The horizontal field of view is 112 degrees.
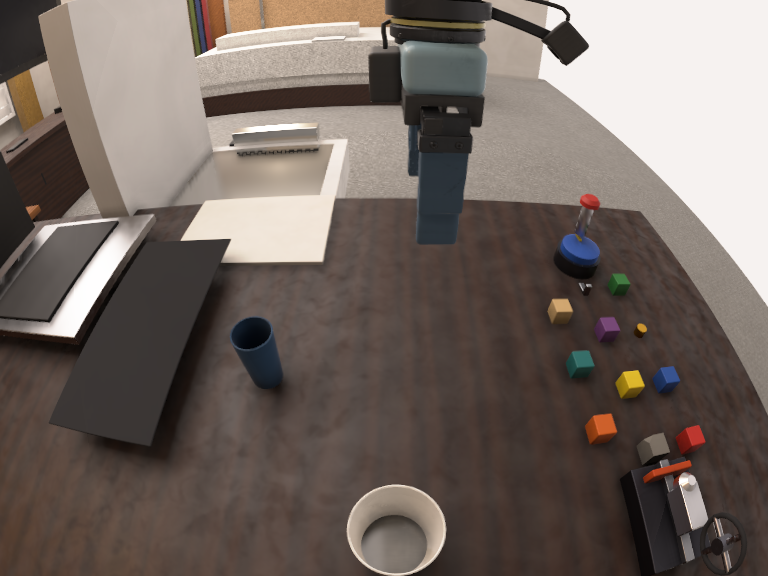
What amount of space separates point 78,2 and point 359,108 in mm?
3250

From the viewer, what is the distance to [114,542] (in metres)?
0.31

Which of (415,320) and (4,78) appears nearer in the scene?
(415,320)

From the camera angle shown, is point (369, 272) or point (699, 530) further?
point (369, 272)

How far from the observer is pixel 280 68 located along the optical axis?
10.626ft

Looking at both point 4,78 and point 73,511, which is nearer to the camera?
point 73,511

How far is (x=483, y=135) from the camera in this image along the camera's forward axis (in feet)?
9.86

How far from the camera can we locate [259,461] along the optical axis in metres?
0.41

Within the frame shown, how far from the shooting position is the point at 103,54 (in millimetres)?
584

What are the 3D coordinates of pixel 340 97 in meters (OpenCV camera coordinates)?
(-0.418, -1.829, 3.470)

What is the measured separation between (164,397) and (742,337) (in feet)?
7.73

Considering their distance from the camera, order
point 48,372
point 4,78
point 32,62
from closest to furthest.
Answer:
1. point 48,372
2. point 4,78
3. point 32,62

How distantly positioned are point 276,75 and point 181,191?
2885mm

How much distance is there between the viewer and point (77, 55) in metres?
0.51

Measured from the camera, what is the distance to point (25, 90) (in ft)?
8.98

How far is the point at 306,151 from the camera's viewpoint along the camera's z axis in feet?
3.88

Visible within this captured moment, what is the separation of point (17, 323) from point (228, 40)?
381.8 cm

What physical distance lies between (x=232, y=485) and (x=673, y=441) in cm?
56.0

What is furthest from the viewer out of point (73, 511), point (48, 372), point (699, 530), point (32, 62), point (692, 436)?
point (32, 62)

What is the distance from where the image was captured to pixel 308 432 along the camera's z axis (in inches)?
17.26

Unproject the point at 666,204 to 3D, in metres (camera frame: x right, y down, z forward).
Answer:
(2.079, -0.615, 2.341)

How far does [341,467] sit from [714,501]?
487mm

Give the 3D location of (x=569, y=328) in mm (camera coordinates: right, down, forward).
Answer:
(282, 62, 552)
